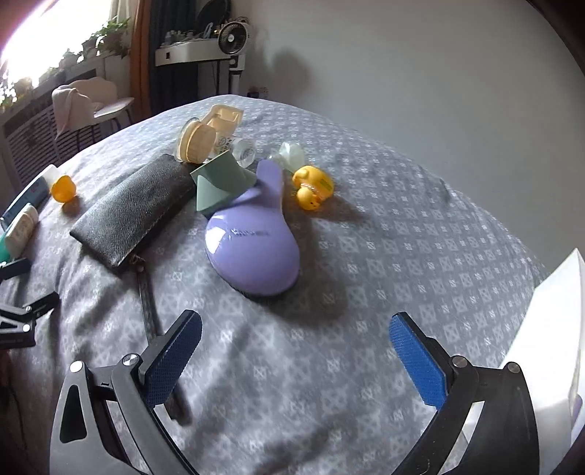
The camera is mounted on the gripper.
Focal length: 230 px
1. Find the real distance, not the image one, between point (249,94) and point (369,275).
roughly 52.2 inches
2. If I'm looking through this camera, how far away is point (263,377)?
Estimated at 5.0 inches.
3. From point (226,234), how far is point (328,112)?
Roughly 38.9 inches in a straight line.
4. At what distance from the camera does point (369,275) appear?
7.2 inches from the camera.
